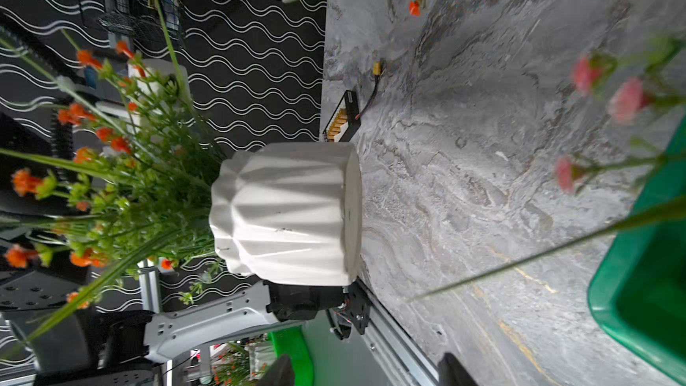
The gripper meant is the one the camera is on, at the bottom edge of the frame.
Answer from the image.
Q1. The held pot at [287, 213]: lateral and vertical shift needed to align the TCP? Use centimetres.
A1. 4.3 left / 2.9 up

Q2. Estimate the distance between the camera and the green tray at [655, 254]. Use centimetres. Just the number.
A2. 12.7

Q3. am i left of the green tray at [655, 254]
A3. Yes

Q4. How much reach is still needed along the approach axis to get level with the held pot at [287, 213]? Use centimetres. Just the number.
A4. 6.4

